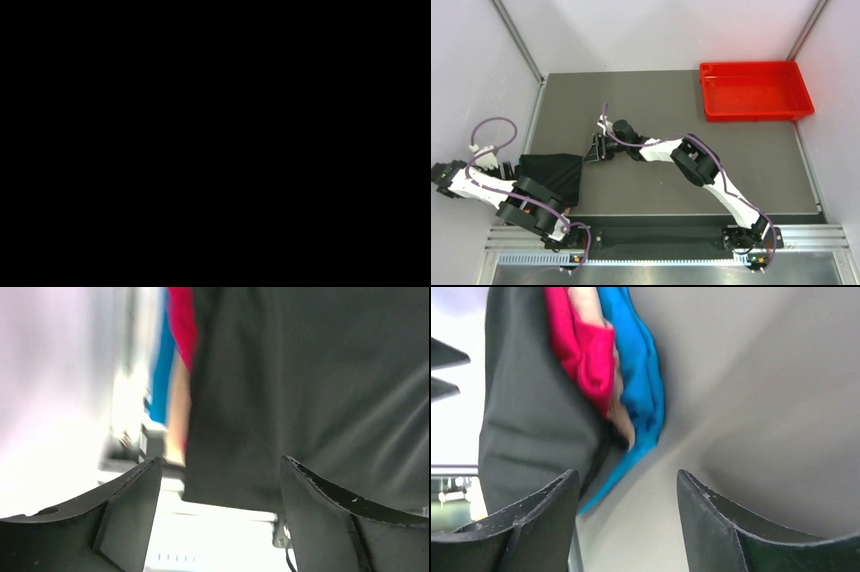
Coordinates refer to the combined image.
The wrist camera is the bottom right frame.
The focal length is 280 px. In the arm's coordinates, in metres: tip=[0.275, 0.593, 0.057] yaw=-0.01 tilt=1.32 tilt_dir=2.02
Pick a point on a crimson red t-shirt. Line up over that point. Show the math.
Crimson red t-shirt: at (579, 345)
Where the gripper would land: (676, 476)
Offset right in the picture ≈ -0.037 m
Offset up in the picture ≈ 0.088 m
Picture right, in the arm's axes = (cos(yaw), sin(yaw)) = (cos(-0.01), sin(-0.01)) = (1.000, -0.010)
Picture up, in the arm's axes = (-sin(yaw), cos(yaw)) = (0.010, 1.000)
Move = offset right × picture right + offset up × picture up = -0.037 × (1.000, -0.010) + 0.088 × (0.010, 1.000) = (-0.036, 0.088) m
New position = tip + move = (0.275, 0.593) + (-0.036, 0.088) = (0.239, 0.681) m
Length of the move = √((-0.036)² + 0.088²) = 0.095 m
Lined up to begin with (within 0.02 m)? 0.095 ≥ 0.02, so no
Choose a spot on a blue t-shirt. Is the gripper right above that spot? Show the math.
Blue t-shirt: at (641, 366)
Where the gripper would land: (676, 476)
Offset right in the picture ≈ -0.010 m
Offset up in the picture ≈ 0.070 m
Picture right, in the arm's axes = (cos(yaw), sin(yaw)) = (cos(-0.01), sin(-0.01)) = (1.000, -0.010)
Picture up, in the arm's axes = (-sin(yaw), cos(yaw)) = (0.010, 1.000)
Move = offset right × picture right + offset up × picture up = -0.010 × (1.000, -0.010) + 0.070 × (0.010, 1.000) = (-0.009, 0.070) m
New position = tip + move = (0.275, 0.593) + (-0.009, 0.070) = (0.266, 0.663) m
Length of the move = √((-0.009)² + 0.070²) = 0.071 m
Lined up (within 0.02 m)? 0.071 ≥ 0.02, so no
